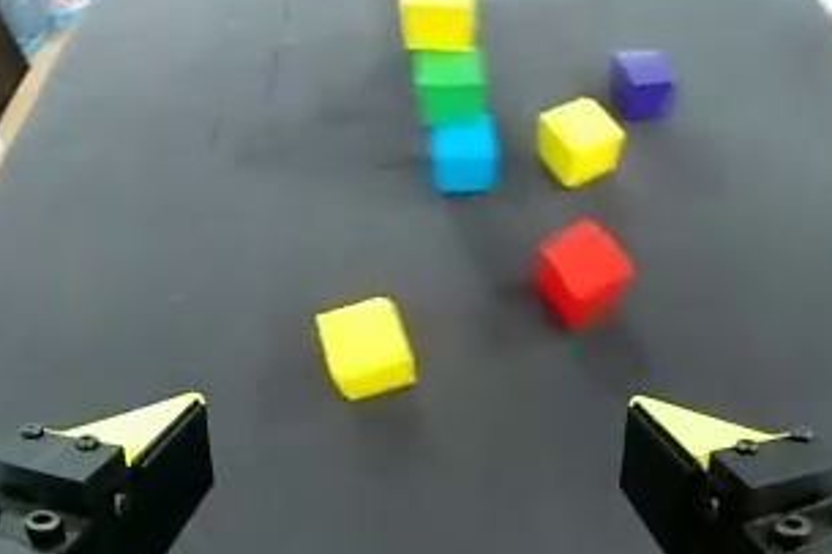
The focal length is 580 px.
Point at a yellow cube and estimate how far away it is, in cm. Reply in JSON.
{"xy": [366, 350], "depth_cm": 22.6}
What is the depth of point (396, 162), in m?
0.323
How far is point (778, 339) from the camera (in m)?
0.239
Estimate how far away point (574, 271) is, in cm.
24.1
